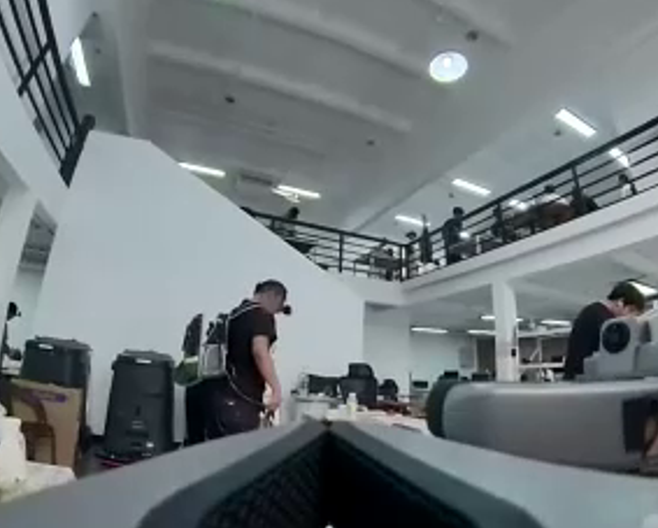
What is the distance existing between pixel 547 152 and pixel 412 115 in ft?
10.118

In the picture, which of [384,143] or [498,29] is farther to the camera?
[384,143]

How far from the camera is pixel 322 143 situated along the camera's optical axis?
779.6 centimetres

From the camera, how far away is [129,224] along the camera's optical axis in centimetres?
384.2

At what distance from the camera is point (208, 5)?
15.527ft

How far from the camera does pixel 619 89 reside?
4758 mm

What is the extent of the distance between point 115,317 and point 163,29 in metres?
5.013

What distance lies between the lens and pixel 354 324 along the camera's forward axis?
4.719m

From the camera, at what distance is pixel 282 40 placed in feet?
17.672

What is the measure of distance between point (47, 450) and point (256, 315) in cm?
206.7

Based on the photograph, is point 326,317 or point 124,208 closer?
point 124,208

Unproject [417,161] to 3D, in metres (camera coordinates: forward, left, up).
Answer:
(7.745, -2.037, 2.350)

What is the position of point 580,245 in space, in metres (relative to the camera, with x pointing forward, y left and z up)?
(3.887, -3.164, 0.214)

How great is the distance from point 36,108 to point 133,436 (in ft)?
10.489

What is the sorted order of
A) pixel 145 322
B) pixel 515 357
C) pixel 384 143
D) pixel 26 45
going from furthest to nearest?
pixel 384 143 > pixel 515 357 > pixel 145 322 > pixel 26 45

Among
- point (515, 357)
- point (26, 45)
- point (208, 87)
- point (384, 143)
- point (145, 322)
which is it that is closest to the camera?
point (26, 45)

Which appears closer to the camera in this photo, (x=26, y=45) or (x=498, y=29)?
(x=26, y=45)

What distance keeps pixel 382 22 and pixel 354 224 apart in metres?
6.338

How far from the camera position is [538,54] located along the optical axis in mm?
4787

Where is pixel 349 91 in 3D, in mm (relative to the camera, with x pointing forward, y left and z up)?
(6419, -414, 3372)

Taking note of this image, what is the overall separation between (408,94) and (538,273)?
413.3 centimetres

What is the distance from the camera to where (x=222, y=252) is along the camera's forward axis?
13.858 ft

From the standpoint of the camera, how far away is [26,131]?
233.4 centimetres
